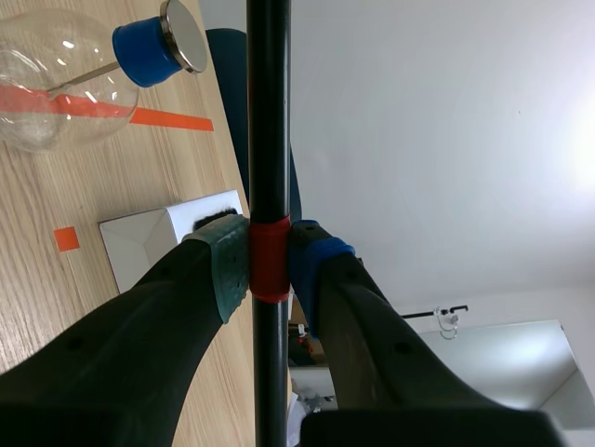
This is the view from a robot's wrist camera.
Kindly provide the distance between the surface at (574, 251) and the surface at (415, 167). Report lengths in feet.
4.2 feet
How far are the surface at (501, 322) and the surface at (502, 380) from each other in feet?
1.2 feet
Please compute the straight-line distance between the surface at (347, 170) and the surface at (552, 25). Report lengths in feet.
3.0 feet
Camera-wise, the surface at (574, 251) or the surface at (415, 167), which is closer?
The surface at (415, 167)
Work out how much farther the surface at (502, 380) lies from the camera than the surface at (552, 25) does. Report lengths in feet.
3.6 feet
